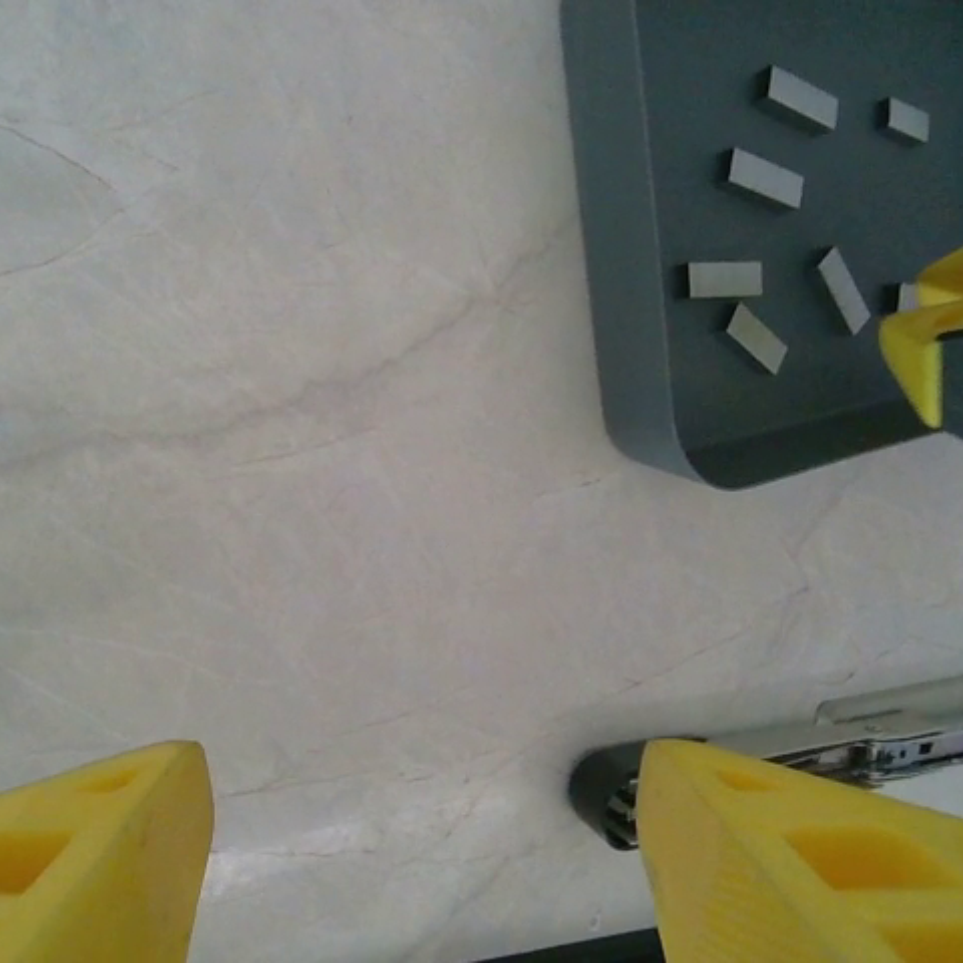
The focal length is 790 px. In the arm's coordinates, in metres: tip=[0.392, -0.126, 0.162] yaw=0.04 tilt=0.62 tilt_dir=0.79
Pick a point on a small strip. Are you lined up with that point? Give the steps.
Small strip: at (757, 340)
Going straight down, the gripper lands at: (184, 593)
Offset right in the image ≈ 0.205 m
Offset up in the image ≈ 0.078 m
Image right, in the arm's axes = (cos(yaw), sin(yaw)) = (cos(0.04), sin(0.04)) = (0.999, 0.040)
Image up, in the arm's axes = (-sin(yaw), cos(yaw)) = (-0.040, 0.999)
Move = offset right × image right + offset up × image up = 0.205 × (0.999, 0.040) + 0.078 × (-0.040, 0.999) = (0.202, 0.086) m
New position = tip + move = (0.392, -0.126) + (0.202, 0.086) = (0.594, -0.040) m
Length of the move = √(0.202² + 0.086²) = 0.220 m
Lined up (within 0.02 m)? 0.220 ≥ 0.02, so no
